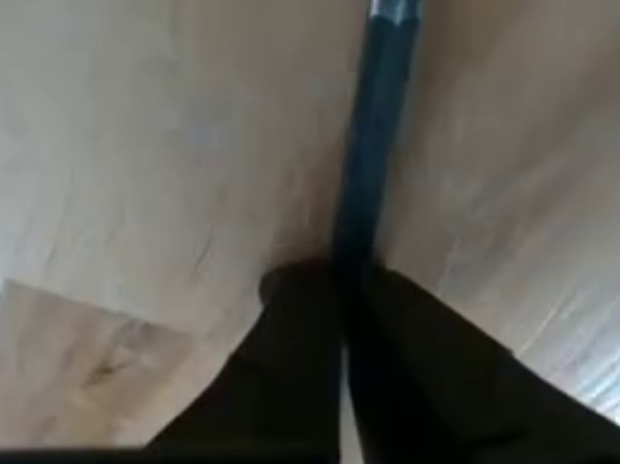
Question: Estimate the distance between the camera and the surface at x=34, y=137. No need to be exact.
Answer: 8 cm

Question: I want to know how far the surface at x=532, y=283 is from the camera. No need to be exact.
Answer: 10 cm

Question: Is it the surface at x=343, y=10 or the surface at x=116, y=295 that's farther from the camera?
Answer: the surface at x=116, y=295

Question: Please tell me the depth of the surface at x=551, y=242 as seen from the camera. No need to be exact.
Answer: 9 cm

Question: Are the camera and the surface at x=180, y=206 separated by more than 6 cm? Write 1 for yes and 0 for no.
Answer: 1

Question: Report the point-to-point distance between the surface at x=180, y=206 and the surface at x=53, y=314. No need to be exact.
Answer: 3 cm

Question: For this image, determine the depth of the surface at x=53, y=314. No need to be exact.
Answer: 10 cm

